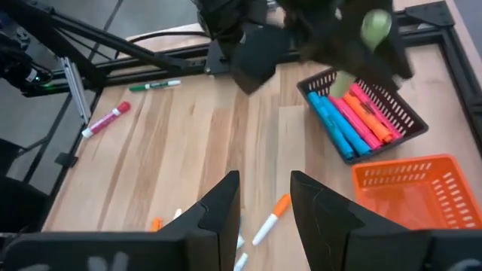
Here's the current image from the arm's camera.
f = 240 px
Q1. Along the line the hand is pointing, how far ahead of the fingertips does the black basket at (380, 113) lie? Tell me briefly.
A1. Something like 25.9 centimeters.

Q2. Side of the black basket at (380, 113) with respect to the end effector: left or right? Tell me briefly.
A2. Right!

